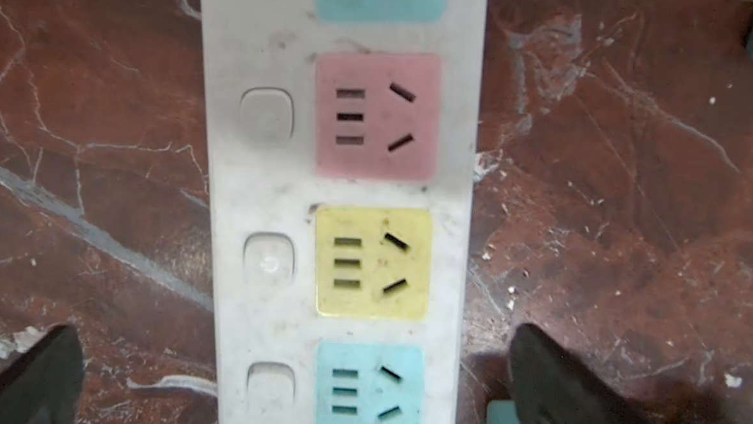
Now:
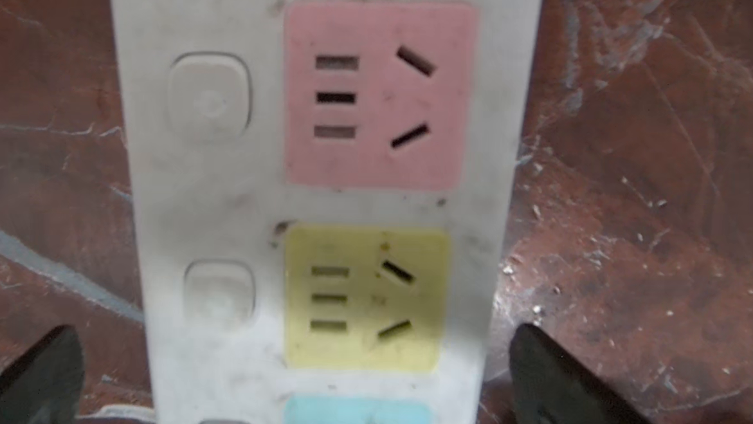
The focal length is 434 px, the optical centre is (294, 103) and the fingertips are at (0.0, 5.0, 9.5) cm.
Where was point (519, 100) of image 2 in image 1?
[473, 117]
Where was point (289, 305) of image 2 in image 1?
[318, 268]
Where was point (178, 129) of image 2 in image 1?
[245, 139]
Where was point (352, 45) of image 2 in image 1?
[360, 82]
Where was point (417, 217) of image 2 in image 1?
[407, 200]
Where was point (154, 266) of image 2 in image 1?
[223, 237]
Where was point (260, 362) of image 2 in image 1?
[297, 313]
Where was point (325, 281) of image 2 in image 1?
[344, 249]
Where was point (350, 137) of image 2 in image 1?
[360, 143]
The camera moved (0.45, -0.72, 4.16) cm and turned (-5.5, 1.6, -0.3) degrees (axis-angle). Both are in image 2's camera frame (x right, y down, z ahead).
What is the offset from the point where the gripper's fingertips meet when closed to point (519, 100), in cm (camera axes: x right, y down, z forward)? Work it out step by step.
Match in image 1: (473, 117)
Lens distortion: small
With the camera's turn undone = (473, 117) rotated by (5.5, -1.6, 0.3) degrees = (459, 76)
Disparity in x = 459 - 519 = -60 px
Pixels from centre = 459 - 294 = 165 px
Depth = (focal length * move right - pixels from centre * move ahead) / disparity = (434 * 0.45 - 165 * 4.16) / (-60) = (195.3 - 686.4) / (-60) = -491.1 / (-60) = 8.2 cm
Right of the camera = (x - centre x) * depth / focal length = (519 - 294) * 8.2 / 434 = 4.3 cm
Down from the camera = (y - centre y) * depth / focal length = (100 - 103) * 8.2 / 434 = -0.1 cm
From the fingertips = (right, down, depth) - fingertips = (4.3, -0.1, 8.2) - (0.0, 5.0, 9.5) = (4.3, -5.1, -1.3) cm
Between the fingers? no
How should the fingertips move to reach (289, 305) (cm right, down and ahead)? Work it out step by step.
Match in image 1: (318, 268)
Lens distortion: small
With the camera's turn undone = (318, 268) rotated by (5.5, -1.6, 0.3) degrees = (305, 222)
Disparity in y = 222 - 305 = -83 px
Pixels from centre = 222 - 103 = 119 px
Depth = (focal length * move down - pixels from centre * move ahead) / disparity = (434 * (-0.72) - 119 * 4.16) / (-83) = (-312.48 - 495.04) / (-83) = -807.52 / (-83) = 9.7 cm
Right of the camera ≈ -0.1 cm
Down from the camera ≈ 4.3 cm
From the fingertips = (right, down, depth) - fingertips = (-0.1, 4.3, 9.7) - (0.0, 5.0, 9.5) = (-0.1, -0.7, 0.2) cm
Between the fingers? maybe
